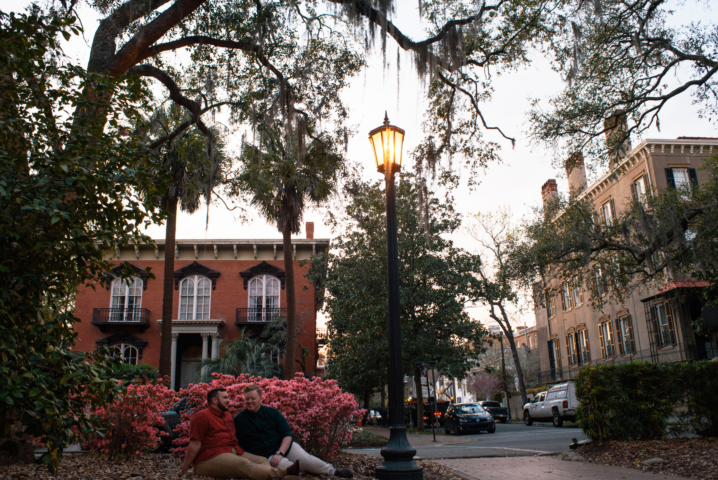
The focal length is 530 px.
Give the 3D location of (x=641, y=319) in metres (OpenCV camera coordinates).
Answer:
(14.98, 4.19, 27.95)

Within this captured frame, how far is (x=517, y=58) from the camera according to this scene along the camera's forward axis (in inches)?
437

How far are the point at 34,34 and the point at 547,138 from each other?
558 inches

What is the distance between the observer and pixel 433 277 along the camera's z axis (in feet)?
76.8

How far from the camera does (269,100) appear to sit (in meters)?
11.0

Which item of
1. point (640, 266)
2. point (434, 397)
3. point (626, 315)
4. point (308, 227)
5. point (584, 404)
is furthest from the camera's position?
point (308, 227)

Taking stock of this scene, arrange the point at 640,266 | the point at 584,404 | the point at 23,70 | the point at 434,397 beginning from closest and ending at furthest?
the point at 23,70 < the point at 584,404 < the point at 640,266 < the point at 434,397

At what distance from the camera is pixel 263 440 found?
6.35 metres

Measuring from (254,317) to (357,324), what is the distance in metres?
11.0

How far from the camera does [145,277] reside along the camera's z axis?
3344 cm

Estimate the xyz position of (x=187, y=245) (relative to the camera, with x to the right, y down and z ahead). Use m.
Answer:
(-11.12, 0.33, 34.06)

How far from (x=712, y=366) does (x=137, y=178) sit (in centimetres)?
1114

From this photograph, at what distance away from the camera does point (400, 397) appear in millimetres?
6789

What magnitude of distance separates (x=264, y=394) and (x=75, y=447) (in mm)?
7506

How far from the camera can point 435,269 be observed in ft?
75.0

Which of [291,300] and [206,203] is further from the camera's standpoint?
[291,300]

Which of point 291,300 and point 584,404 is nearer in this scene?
point 584,404

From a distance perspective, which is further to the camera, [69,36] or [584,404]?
[584,404]

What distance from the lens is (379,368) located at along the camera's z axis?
2405cm

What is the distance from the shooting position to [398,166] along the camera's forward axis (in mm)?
8094

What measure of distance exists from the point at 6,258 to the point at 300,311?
29.6m

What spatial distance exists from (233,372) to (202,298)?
29.3ft

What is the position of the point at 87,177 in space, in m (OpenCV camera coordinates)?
(-2.19, -0.50, 4.25)
